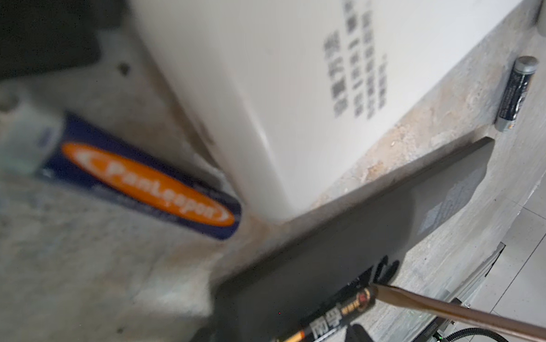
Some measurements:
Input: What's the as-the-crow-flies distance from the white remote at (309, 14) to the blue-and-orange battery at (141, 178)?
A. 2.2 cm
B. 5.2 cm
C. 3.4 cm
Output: C. 3.4 cm
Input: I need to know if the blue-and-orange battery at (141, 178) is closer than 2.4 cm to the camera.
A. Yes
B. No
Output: B. No
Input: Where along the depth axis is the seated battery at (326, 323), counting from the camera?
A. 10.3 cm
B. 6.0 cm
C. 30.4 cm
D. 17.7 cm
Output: A. 10.3 cm
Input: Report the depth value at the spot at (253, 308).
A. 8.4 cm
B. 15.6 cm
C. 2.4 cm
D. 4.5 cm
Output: A. 8.4 cm
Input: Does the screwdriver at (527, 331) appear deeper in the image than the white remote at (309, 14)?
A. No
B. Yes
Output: B. Yes
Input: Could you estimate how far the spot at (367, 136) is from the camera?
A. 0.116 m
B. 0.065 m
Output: B. 0.065 m
